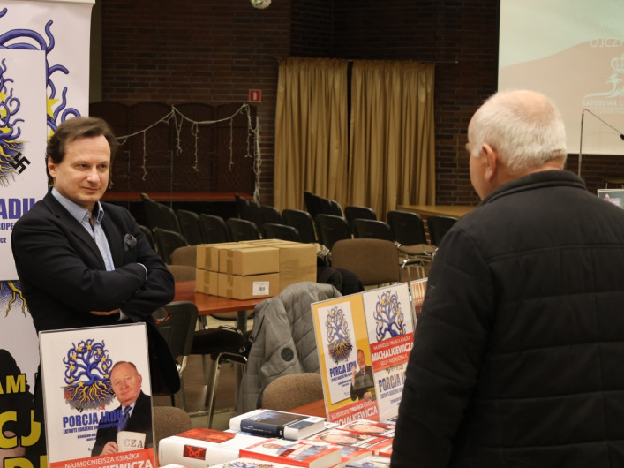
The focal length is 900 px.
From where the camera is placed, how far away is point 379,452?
7.88 feet

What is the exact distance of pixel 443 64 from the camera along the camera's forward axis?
12.9m

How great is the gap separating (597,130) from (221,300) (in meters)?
5.20

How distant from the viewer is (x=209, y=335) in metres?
5.37

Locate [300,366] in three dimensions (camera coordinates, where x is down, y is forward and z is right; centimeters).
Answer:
(62, 420, -5)

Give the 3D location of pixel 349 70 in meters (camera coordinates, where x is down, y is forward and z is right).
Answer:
(-2.31, 12.74, 0.52)

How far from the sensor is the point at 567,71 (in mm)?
8986

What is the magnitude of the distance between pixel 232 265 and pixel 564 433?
3511mm

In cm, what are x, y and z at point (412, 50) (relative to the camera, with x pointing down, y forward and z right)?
(-264, 1308, 145)

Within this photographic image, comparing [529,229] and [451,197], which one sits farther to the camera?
[451,197]

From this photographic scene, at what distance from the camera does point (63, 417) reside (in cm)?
226

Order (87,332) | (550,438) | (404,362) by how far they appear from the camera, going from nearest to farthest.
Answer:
(550,438) → (87,332) → (404,362)

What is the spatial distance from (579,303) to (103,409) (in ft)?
4.12

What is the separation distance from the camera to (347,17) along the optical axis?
44.4ft

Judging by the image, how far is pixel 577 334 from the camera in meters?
1.69

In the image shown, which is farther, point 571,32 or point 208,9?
point 208,9

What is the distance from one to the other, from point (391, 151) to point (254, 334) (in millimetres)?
8650

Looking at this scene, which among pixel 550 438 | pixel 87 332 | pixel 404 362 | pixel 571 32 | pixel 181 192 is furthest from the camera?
pixel 181 192

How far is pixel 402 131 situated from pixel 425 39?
4.56 ft

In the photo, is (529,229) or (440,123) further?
(440,123)

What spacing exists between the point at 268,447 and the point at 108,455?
42cm

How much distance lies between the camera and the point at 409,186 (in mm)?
12836

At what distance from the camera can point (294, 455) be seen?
2.27m
